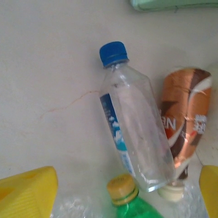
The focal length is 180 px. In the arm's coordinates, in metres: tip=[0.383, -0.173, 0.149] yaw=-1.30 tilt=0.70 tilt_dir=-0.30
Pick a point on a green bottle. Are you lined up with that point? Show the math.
Green bottle: at (127, 199)
Where the gripper would land if lowered vertically: (83, 151)
Error right in the picture ~ 0.038 m
Error up in the picture ~ -0.047 m
Picture right, in the arm's axes = (cos(yaw), sin(yaw)) = (cos(-1.30), sin(-1.30)) = (0.267, -0.964)
Picture up, in the arm's axes = (-sin(yaw), cos(yaw)) = (0.964, 0.267)
Move = error right * picture right + error up * picture up = 0.038 * (0.267, -0.964) + (-0.047) * (0.964, 0.267) = (-0.035, -0.049) m
Goal = tip + move = (0.383, -0.173) + (-0.035, -0.049) = (0.348, -0.222) m
Distance to move = sqrt((-0.035)**2 + (-0.049)**2) = 0.060 m
Lined up (within 0.02 m)? 0.060 >= 0.02, so no
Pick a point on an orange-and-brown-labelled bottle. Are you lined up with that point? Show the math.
Orange-and-brown-labelled bottle: at (186, 114)
Where the gripper would land if lowered vertically: (83, 151)
Error right in the picture ~ 0.106 m
Error up in the picture ~ 0.041 m
Picture right, in the arm's axes = (cos(yaw), sin(yaw)) = (cos(-1.30), sin(-1.30)) = (0.267, -0.964)
Picture up, in the arm's axes = (-sin(yaw), cos(yaw)) = (0.964, 0.267)
Move = error right * picture right + error up * picture up = 0.106 * (0.267, -0.964) + 0.041 * (0.964, 0.267) = (0.068, -0.091) m
Goal = tip + move = (0.383, -0.173) + (0.068, -0.091) = (0.451, -0.264) m
Distance to move = sqrt(0.068**2 + (-0.091)**2) = 0.114 m
Lined up (within 0.02 m)? 0.114 >= 0.02, so no
